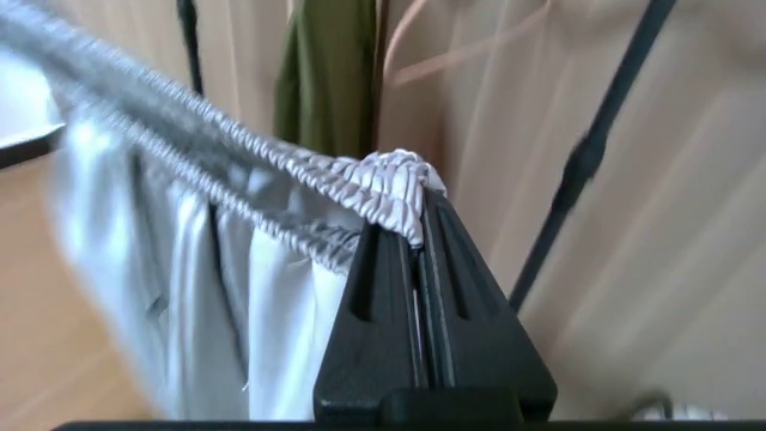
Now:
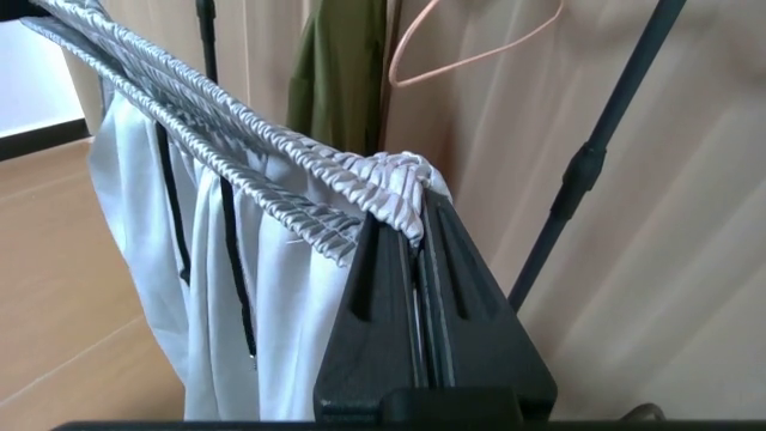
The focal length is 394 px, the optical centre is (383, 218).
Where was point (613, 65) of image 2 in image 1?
[606, 54]
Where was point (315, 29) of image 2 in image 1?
[298, 28]
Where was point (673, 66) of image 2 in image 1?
[666, 53]
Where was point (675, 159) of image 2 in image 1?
[671, 147]
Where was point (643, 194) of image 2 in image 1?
[639, 183]
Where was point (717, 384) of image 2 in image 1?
[719, 370]
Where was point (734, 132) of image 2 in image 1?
[728, 117]
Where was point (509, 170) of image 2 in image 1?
[504, 165]
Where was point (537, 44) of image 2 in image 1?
[529, 36]
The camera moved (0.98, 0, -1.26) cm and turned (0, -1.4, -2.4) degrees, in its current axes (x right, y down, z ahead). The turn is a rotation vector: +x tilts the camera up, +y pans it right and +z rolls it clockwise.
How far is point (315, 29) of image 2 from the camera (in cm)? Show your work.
In image 1: (298, 28)
Lens distortion: small
Without the rotation = (298, 28) rotated by (0, 1.4, 2.4) degrees = (316, 26)
Parallax in y = 26 - 29 = -3 px, too small to triangulate
Depth by eye ≈ 51.2 cm
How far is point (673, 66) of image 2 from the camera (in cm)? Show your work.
In image 1: (666, 53)
Lens distortion: small
Without the rotation = (666, 53) rotated by (0, 1.4, 2.4) degrees = (688, 62)
Parallax in x = 688 - 673 = 15 px
Pixels from centre = 688 - 383 = 305 px
Depth = (focal length × move right - pixels from centre × move ahead) / parallax = (394 × 0.98 - 305 × (-1.26)) / 15 = (386.12 - (-384.3)) / 15 = 770.42 / 15 = 51.4 cm
